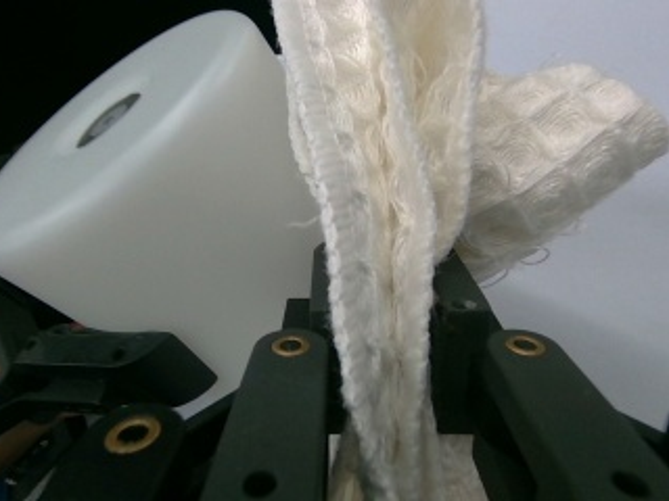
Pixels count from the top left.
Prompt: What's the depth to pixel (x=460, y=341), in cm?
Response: 7.5 cm

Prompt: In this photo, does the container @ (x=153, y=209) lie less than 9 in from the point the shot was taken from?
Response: yes

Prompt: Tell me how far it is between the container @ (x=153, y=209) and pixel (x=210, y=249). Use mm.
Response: 17 mm

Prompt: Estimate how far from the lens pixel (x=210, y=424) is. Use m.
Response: 0.066 m

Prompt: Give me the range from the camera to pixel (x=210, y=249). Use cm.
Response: 11.4 cm

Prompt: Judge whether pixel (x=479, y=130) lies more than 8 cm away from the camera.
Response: yes

